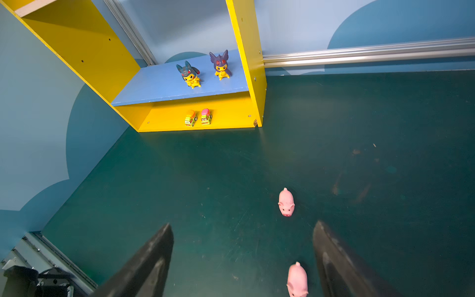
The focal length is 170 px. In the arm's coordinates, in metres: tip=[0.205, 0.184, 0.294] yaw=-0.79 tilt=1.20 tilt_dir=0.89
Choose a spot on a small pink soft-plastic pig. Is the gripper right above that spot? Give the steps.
Small pink soft-plastic pig: at (297, 287)
Where the gripper would land: (281, 276)
Offset right in the picture ~ 0.026 m
Offset up in the picture ~ -0.015 m
Picture right, in the arm's axes = (cos(yaw), sin(yaw)) = (cos(-0.79), sin(-0.79)) = (0.704, -0.710)
Picture up, in the arm's axes = (-sin(yaw), cos(yaw)) = (0.710, 0.704)
Move = offset right * picture right + offset up * picture up = 0.026 * (0.704, -0.710) + (-0.015) * (0.710, 0.704) = (0.008, -0.029) m
Target = tip + move = (0.205, 0.184) + (0.008, -0.029) = (0.213, 0.155) m
Length of the move = sqrt(0.008**2 + (-0.029)**2) = 0.030 m
Lined up (within 0.02 m)? 0.030 >= 0.02, so no
